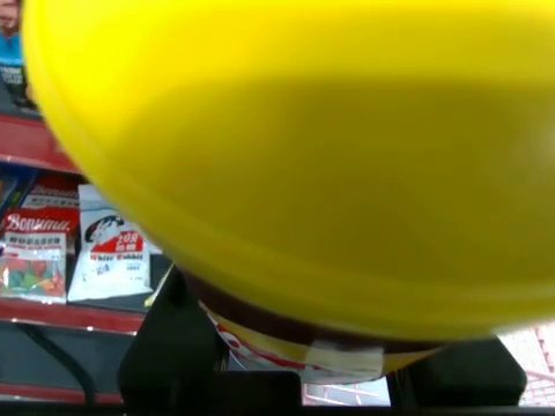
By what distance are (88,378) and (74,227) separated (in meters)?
0.456

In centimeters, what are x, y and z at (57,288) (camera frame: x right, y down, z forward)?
(-36.7, 13.5, 63.6)

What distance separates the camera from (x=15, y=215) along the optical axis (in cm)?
66.9

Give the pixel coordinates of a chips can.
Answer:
(315,150)

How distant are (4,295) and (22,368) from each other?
40.2cm

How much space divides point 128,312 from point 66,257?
0.146 meters

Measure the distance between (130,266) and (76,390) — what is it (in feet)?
1.485

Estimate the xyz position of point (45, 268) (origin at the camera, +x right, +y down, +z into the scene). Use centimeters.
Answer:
(-38.9, 10.2, 64.0)

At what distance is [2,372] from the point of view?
88.4cm

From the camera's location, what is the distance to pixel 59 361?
0.920 meters

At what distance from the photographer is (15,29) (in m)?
0.269

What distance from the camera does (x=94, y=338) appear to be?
0.965m

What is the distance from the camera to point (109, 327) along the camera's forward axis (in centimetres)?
64.7

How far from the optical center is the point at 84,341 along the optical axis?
957mm

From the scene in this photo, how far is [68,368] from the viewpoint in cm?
91.5
